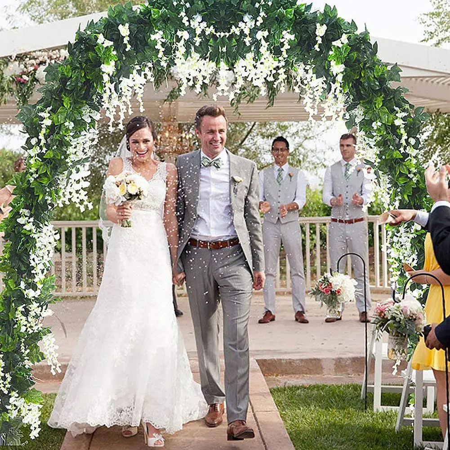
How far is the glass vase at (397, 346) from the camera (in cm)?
407.0
